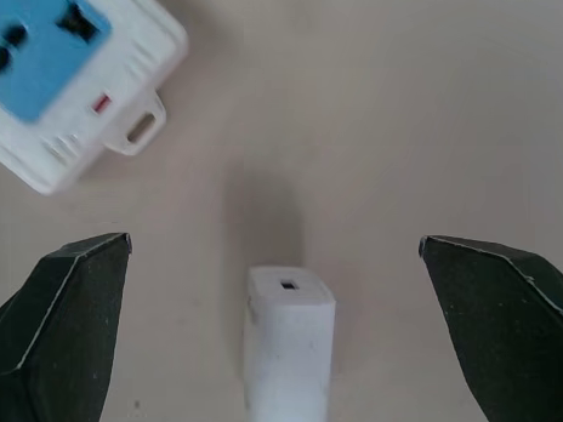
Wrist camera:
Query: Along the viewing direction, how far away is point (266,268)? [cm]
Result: ~16.5 cm.
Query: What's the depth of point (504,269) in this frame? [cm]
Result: ~8.0 cm.
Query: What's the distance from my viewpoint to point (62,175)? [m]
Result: ~0.130 m.
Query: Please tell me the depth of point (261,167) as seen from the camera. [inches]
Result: ~6.5 in.
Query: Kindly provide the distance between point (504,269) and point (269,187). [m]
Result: ~0.097 m.
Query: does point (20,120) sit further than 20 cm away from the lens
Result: No.
